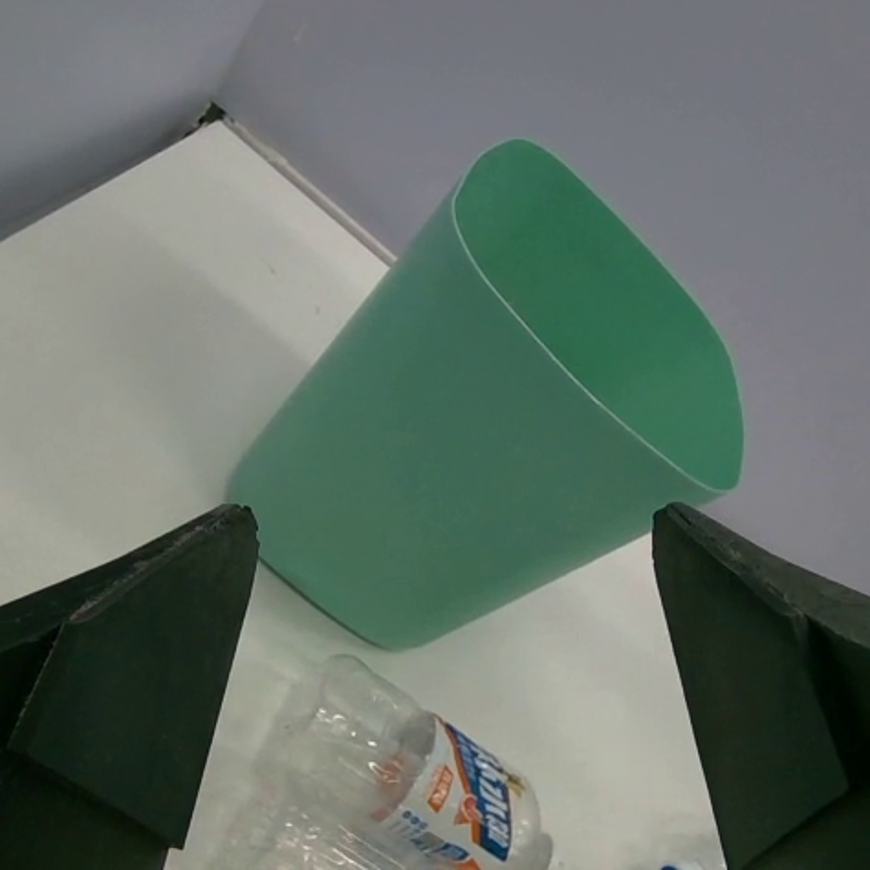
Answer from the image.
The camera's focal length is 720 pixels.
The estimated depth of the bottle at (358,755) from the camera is 376 mm.
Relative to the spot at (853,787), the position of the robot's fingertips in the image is higher.
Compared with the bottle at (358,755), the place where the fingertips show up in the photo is higher.
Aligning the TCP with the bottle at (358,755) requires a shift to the left.
